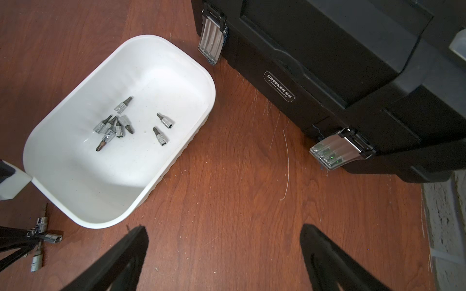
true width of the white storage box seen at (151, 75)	17.1 centimeters.
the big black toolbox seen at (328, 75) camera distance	18.1 centimeters.
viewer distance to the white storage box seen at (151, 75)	30.2 centimeters.
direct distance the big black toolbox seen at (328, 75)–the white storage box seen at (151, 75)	28.2 centimeters.
